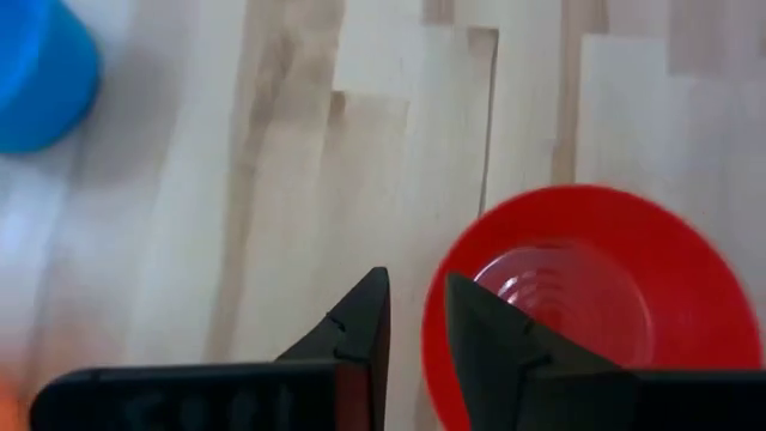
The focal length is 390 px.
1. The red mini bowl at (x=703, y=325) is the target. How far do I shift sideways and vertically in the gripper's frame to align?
Right 119 mm; down 39 mm
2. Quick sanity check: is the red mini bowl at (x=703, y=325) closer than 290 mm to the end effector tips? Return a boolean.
True
